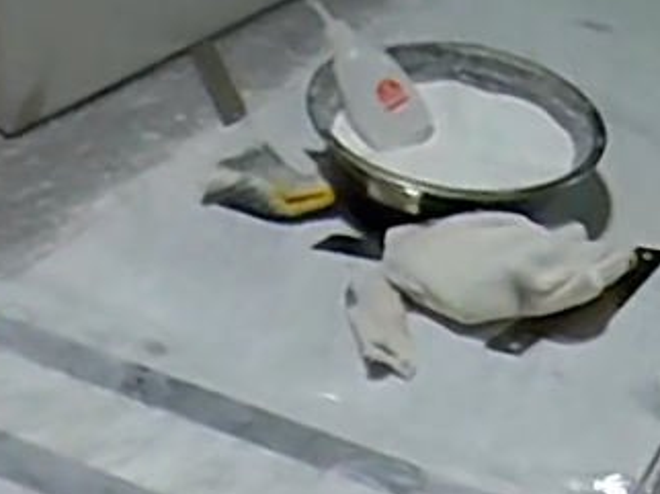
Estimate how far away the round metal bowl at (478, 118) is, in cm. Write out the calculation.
Edge pixels: (320, 138), (600, 114)
Physical size ≈ 16.1 cm
Size in pixels = √((600 − 320)² + (138 − 114)²) = 281 px
Focal length ≈ 1160 px
Depth = focal length × physical size ÷ size in pixels = 1160 × 16.1 ÷ 281 = 66.5 cm
